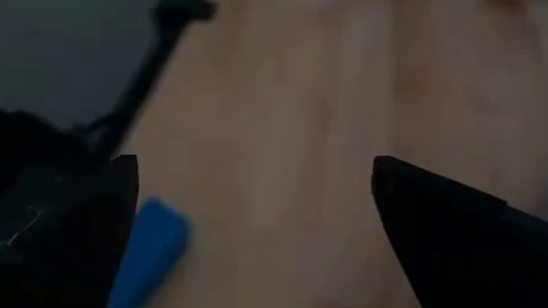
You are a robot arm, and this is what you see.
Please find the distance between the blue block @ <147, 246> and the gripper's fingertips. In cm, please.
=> about 13.5 centimetres
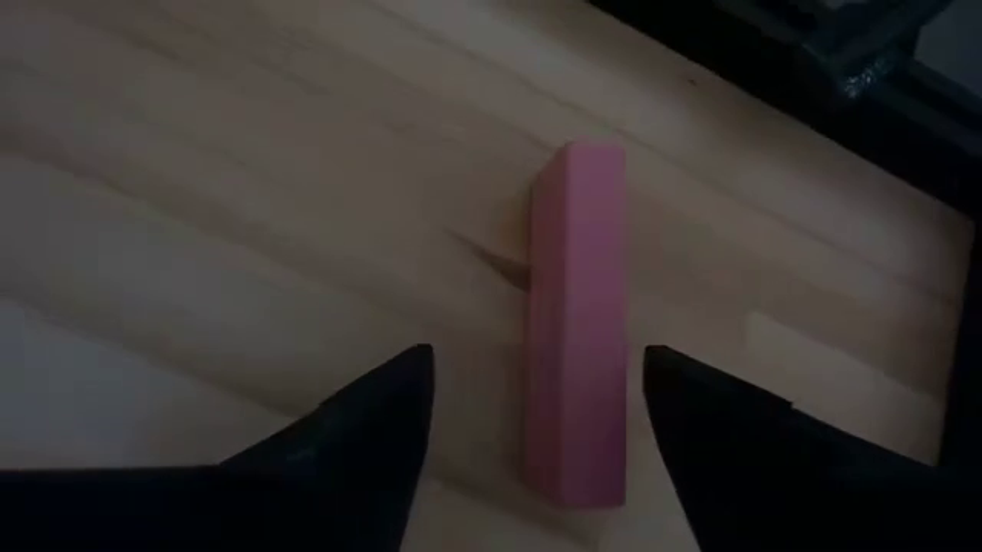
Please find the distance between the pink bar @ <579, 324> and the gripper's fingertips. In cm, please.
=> about 1.3 centimetres
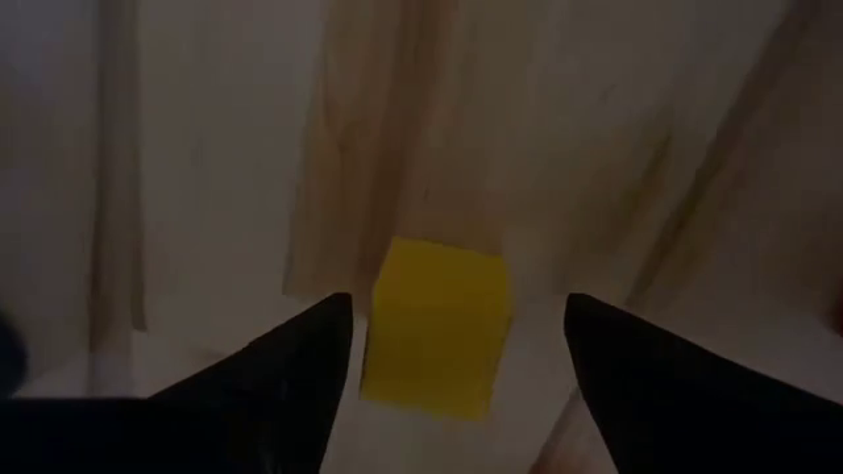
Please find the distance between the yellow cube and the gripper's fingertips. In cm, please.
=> about 2.3 centimetres
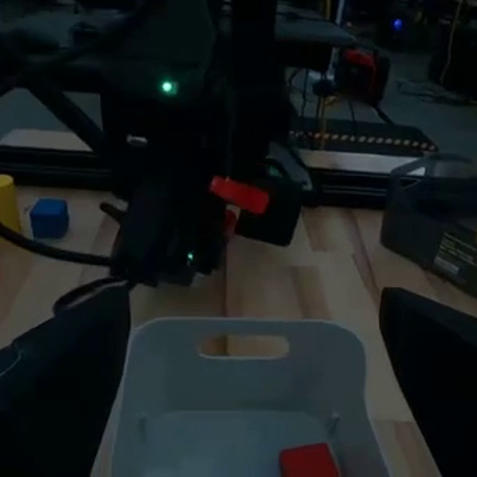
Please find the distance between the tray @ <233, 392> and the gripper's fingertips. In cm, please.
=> about 21.2 centimetres
